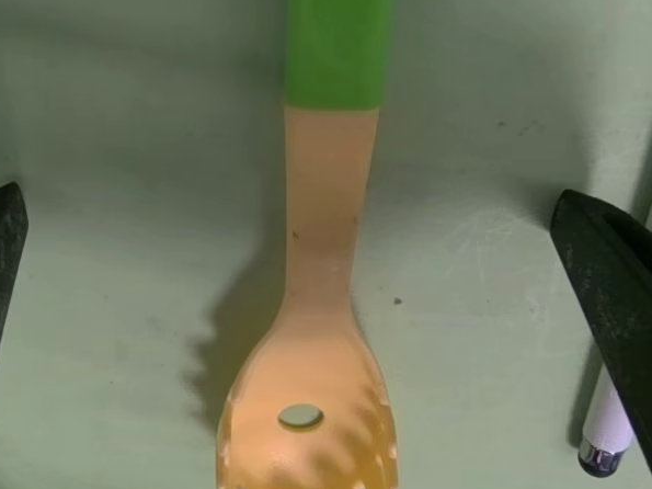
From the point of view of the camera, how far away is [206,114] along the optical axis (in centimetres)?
11.7

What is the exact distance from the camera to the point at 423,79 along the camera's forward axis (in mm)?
117

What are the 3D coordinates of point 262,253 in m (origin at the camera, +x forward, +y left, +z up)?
(0.133, 0.012, -0.002)

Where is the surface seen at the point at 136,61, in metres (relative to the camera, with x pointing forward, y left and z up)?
(0.111, 0.031, 0.030)

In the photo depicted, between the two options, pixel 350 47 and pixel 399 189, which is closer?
pixel 350 47

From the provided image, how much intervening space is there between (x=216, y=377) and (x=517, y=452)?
71 millimetres

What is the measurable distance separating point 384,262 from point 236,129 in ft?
0.126

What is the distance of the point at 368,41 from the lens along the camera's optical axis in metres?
0.100

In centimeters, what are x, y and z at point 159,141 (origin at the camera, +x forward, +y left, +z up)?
(11.9, 2.9, 1.8)

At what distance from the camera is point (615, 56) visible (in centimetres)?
11.8

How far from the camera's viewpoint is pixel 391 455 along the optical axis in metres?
0.148

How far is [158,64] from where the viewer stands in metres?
0.112

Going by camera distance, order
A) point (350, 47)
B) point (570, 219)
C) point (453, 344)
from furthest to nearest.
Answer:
1. point (453, 344)
2. point (570, 219)
3. point (350, 47)

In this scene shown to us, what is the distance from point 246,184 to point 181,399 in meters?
0.055

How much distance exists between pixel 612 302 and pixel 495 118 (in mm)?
34

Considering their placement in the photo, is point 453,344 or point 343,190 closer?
point 343,190

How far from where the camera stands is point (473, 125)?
12.2 centimetres

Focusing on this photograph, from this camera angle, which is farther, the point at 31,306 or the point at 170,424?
the point at 170,424

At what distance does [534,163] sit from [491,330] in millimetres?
37

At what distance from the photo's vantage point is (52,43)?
0.108 metres

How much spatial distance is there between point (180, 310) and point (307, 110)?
0.054 metres

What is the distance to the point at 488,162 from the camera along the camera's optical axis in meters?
0.126

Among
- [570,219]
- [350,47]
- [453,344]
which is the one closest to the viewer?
[350,47]
